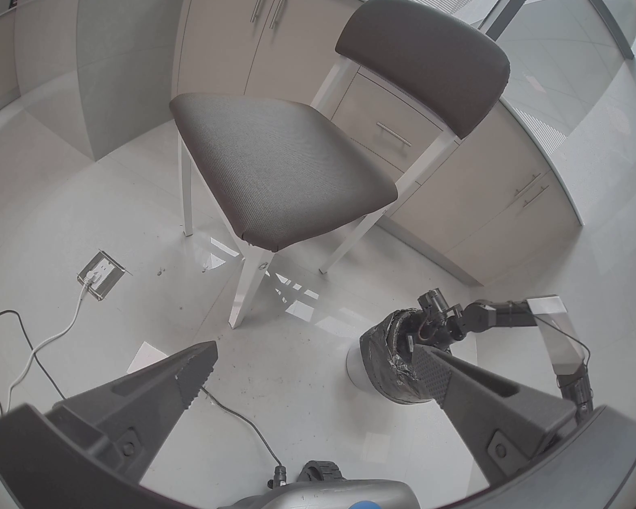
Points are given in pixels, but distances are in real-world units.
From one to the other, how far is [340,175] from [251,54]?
0.72 meters

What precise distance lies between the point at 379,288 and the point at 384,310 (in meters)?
0.10

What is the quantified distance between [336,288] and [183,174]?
612 millimetres

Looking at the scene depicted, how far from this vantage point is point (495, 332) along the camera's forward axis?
35.21 inches

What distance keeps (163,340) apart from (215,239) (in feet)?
1.16

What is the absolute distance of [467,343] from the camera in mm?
940

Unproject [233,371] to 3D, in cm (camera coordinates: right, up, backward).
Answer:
(-22.0, -31.2, -49.0)

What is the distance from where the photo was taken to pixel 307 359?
59.3cm

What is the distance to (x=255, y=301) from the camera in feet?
2.04

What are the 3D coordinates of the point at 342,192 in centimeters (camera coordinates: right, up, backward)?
(3.8, 9.5, -30.9)

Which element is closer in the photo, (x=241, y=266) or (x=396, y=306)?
(x=241, y=266)

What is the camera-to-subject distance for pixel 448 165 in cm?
70.0

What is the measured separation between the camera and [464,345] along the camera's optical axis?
92.3 centimetres

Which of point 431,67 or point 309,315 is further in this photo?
point 309,315

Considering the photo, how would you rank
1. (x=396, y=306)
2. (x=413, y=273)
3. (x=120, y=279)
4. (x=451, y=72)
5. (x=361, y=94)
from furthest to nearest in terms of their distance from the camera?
(x=413, y=273) → (x=396, y=306) → (x=361, y=94) → (x=120, y=279) → (x=451, y=72)

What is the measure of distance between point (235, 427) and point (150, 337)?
0.32 metres

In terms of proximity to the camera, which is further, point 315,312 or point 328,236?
point 328,236

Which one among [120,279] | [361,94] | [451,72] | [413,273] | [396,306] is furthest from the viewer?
[413,273]

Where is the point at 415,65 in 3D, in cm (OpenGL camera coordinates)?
(20.0, 37.5, -30.1)

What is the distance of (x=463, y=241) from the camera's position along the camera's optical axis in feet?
3.05

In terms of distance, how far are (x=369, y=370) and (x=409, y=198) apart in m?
0.71

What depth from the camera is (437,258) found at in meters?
1.13

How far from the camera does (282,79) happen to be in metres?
0.62
